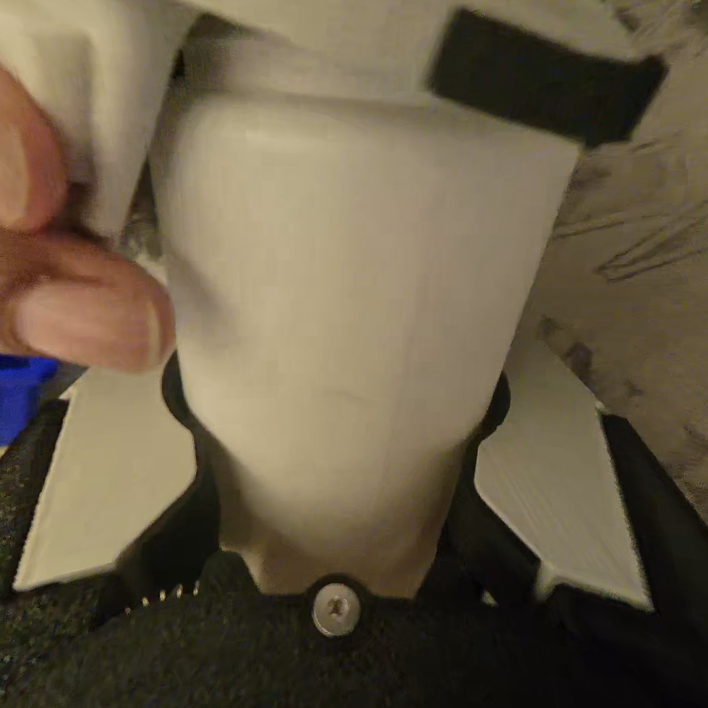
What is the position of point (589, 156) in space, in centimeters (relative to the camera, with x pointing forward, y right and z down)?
(19.1, 10.4, -8.8)

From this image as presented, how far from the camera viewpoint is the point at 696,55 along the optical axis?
16.9 cm

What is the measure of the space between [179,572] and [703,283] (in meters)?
0.176

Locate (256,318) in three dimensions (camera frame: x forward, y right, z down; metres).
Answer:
(0.056, -0.013, -0.005)

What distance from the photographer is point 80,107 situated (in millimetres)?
41

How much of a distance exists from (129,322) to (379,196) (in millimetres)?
35

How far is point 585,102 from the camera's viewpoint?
3.7 centimetres

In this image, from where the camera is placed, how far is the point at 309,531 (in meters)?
0.084

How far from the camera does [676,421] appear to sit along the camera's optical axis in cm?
14.5

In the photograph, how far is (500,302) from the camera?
0.062 metres

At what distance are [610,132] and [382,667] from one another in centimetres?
6.0

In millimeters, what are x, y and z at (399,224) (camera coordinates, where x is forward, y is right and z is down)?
(48, 5, -15)

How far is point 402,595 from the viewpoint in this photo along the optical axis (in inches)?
4.36

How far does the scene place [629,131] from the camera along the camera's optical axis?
44mm

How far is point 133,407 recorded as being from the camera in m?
0.085
